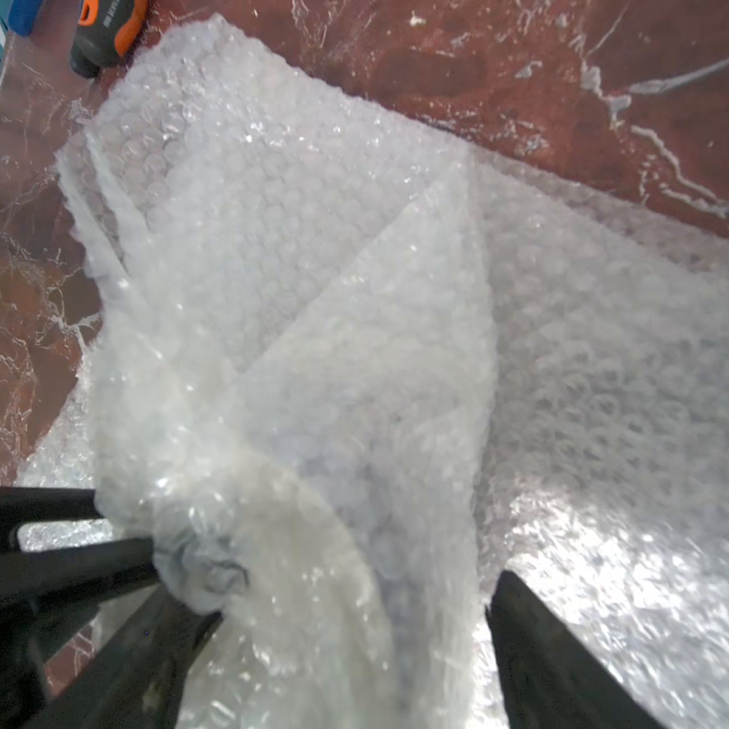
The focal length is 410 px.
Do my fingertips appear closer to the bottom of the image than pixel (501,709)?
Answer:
no
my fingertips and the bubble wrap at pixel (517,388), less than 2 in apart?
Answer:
no
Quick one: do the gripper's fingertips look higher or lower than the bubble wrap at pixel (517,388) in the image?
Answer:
lower
